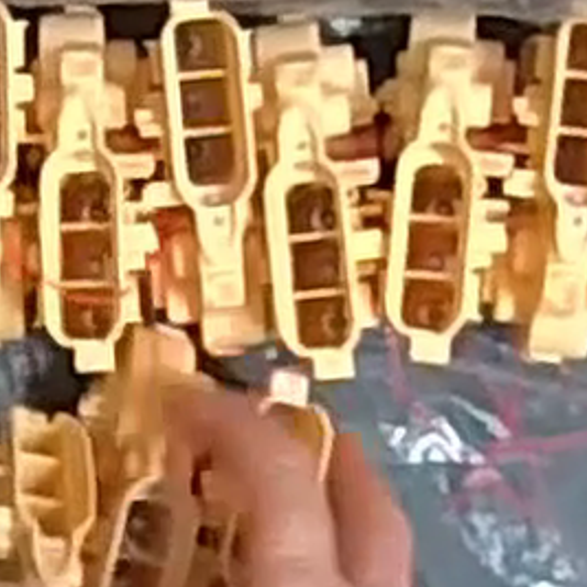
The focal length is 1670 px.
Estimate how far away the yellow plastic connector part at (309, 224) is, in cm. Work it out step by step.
Opposite edges: (313, 23), (329, 380)
True size: about 10.3 cm
Size in pixels = sqrt((329 - 313)^2 + (380 - 23)^2) = 357 px
Distance = focal length * true size / size in pixels = 1670 * 10.3 / 357 = 48.2 cm
